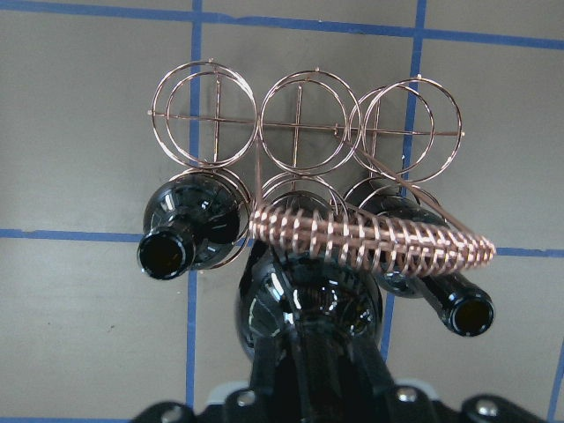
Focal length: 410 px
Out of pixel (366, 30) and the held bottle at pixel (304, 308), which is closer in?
Pretty sure it's the held bottle at pixel (304, 308).
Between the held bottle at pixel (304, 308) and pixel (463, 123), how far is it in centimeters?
They're about 37.1 cm apart.
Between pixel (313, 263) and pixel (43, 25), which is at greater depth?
That would be pixel (43, 25).
